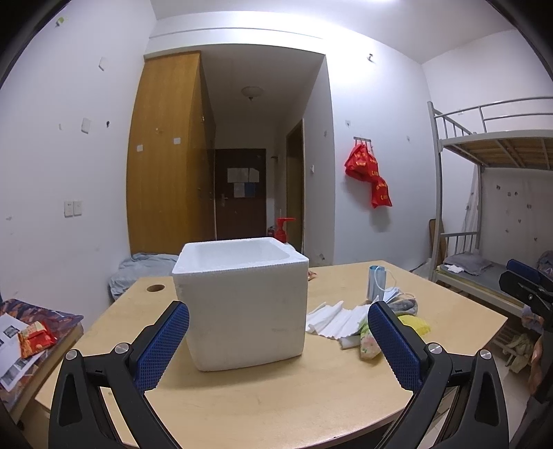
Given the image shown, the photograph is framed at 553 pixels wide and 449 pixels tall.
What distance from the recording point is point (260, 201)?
4.289m

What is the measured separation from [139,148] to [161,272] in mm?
1109

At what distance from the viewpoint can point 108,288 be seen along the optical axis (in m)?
1.154

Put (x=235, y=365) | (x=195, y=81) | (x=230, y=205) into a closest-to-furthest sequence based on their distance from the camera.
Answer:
(x=235, y=365) < (x=195, y=81) < (x=230, y=205)

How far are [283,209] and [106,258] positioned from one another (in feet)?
9.429

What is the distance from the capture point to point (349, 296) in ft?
1.689

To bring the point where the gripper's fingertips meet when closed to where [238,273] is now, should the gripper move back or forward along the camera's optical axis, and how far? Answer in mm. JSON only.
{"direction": "forward", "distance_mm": 115}

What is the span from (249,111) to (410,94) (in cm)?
261.1

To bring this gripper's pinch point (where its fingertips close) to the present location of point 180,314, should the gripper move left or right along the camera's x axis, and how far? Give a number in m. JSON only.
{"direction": "left", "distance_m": 0.049}

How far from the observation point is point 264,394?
22.3 centimetres

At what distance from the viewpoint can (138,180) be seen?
1.508m

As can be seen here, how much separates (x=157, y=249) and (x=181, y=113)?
122.1 centimetres

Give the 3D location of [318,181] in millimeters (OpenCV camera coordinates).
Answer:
(425, -616, 2127)

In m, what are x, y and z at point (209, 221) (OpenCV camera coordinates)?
(-1.072, -0.303, 3.225)

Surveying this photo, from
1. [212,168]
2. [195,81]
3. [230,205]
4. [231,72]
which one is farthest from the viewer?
[230,205]

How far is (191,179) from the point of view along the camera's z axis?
5.942ft

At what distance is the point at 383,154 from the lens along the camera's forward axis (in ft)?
5.963

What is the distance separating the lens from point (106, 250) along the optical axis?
1180 mm

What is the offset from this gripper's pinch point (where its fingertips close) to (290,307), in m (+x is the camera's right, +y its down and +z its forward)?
(0.018, 0.055, 0.146)

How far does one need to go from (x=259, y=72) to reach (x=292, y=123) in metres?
1.003

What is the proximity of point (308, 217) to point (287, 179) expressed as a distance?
3.542ft

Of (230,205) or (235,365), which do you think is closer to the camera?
(235,365)

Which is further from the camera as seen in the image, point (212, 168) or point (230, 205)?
point (230, 205)

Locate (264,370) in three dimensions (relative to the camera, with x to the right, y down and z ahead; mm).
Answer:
(-19, 191, 271)

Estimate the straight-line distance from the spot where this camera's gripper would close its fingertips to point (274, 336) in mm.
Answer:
179

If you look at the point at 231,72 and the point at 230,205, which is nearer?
the point at 231,72

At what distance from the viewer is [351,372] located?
0.837 ft
